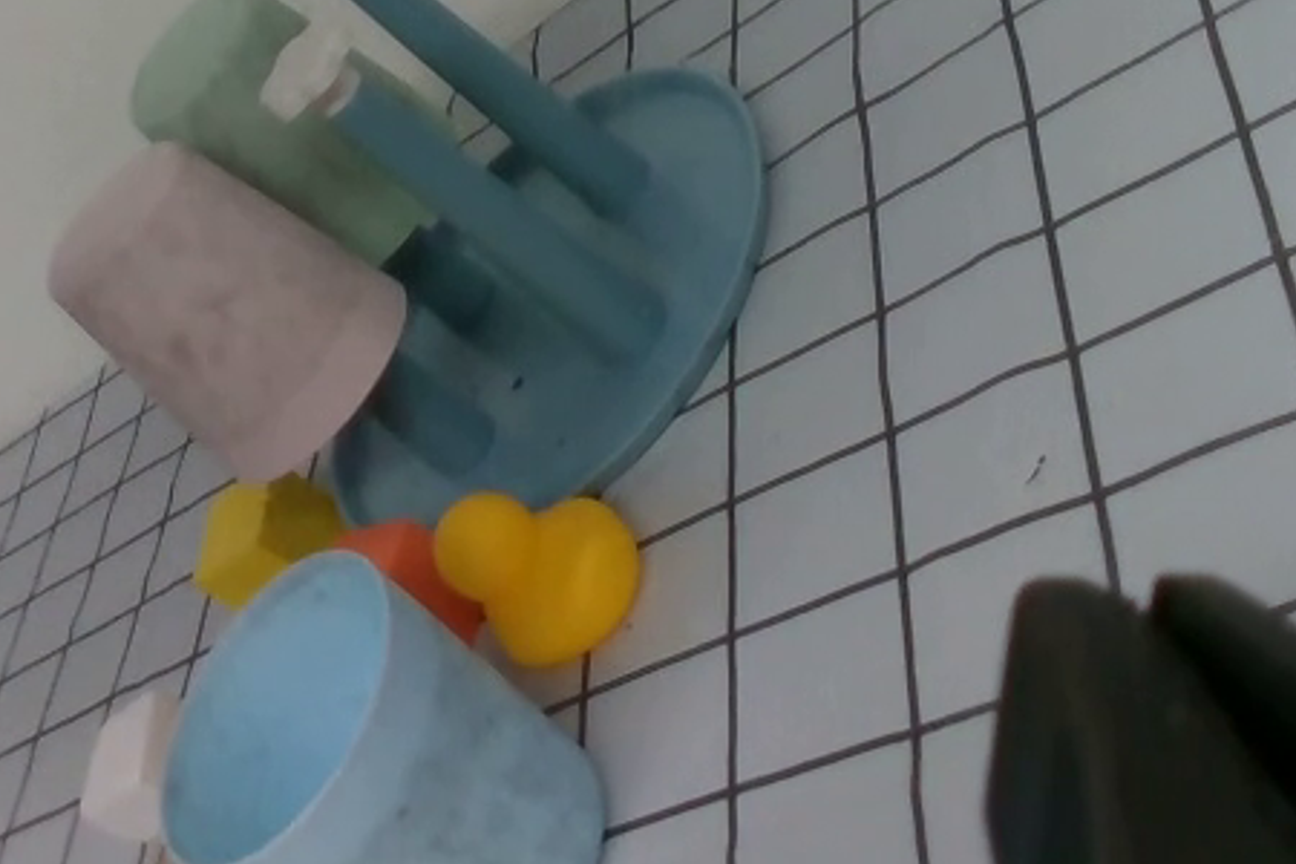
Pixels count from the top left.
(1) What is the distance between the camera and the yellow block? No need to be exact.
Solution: around 18 inches
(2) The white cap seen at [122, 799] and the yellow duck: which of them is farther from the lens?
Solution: the white cap
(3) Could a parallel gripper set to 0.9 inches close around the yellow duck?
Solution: no
